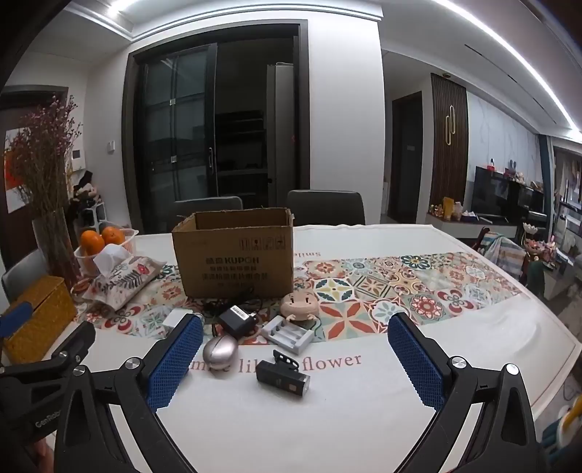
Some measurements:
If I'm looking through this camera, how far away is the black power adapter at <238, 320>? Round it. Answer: Approximately 34 cm.
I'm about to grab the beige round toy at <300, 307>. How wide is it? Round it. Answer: Close to 7 cm.
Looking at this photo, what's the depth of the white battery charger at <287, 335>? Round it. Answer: 34 cm or so.
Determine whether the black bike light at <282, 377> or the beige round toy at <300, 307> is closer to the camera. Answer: It's the black bike light.
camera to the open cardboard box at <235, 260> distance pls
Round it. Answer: The open cardboard box at <235, 260> sits about 40 cm away.
